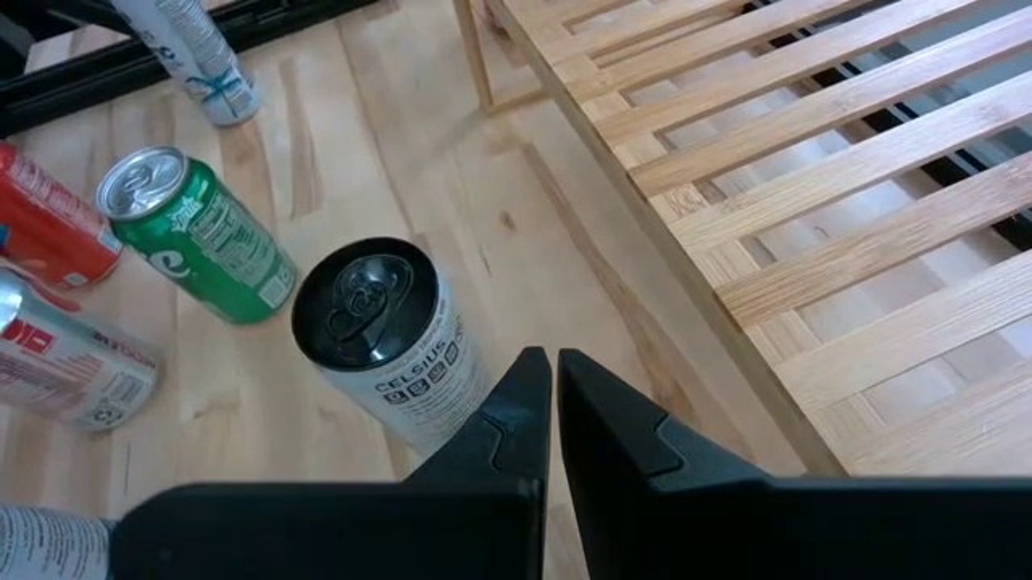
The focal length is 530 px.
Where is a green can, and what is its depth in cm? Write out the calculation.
Location: (192, 234)
Opposite edges: (166, 275), (231, 193)
Size in the image = √((231 − 166)² + (275 − 193)²) = 105 px
True size ≈ 6.2 cm
Depth = focal length × true size / size in the image = 530 × 6.2 / 105 = 31.3 cm
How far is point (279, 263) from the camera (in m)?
0.37
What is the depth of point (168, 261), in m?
0.30
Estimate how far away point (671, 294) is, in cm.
34.0
